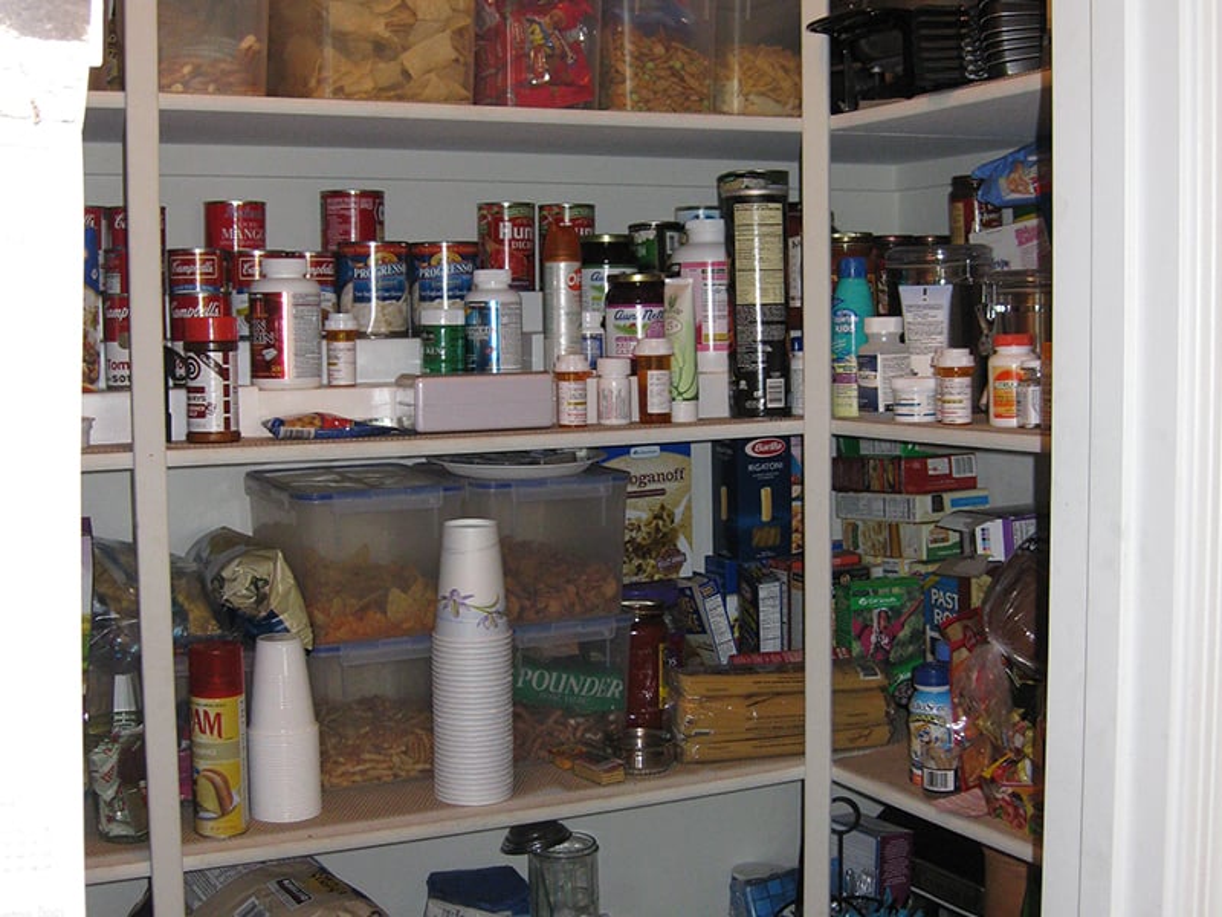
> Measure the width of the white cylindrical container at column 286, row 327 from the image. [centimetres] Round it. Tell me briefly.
The width across the white cylindrical container at column 286, row 327 works out to 8 centimeters.
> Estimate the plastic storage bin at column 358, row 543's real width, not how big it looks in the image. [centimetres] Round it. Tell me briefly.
The plastic storage bin at column 358, row 543 is approximately 25 centimeters in width.
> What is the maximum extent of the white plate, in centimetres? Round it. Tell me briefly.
Tip to tip, the white plate measures about 20 centimeters.
